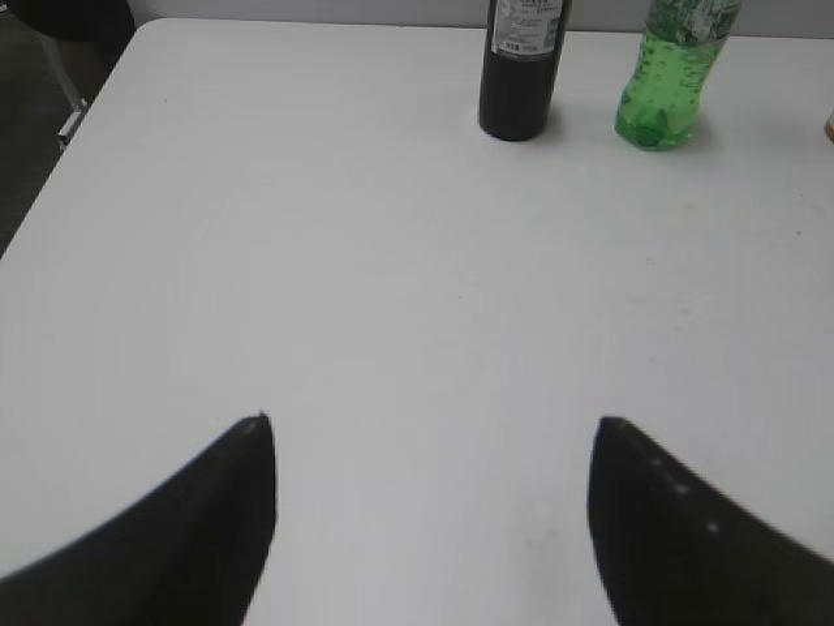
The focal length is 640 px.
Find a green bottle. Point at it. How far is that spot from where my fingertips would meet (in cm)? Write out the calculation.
Where the fingertips would meet: at (432, 480), depth ~ 12.0 cm
Green bottle: at (687, 31), depth ~ 45.3 cm
Forward = object depth - fingertip depth = 45.3 - 12.0 = 33.3 cm
Right of the fingertips ~ 18.6 cm
Down from the fingertips ~ -21.6 cm
Distance = sqrt(forward**2 + right**2 + down**2) = sqrt(33.3**2 + 18.6**2 + (-21.6)**2) = 43.8 cm
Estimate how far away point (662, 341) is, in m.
0.410
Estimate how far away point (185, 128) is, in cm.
53.1
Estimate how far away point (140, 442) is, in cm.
35.4
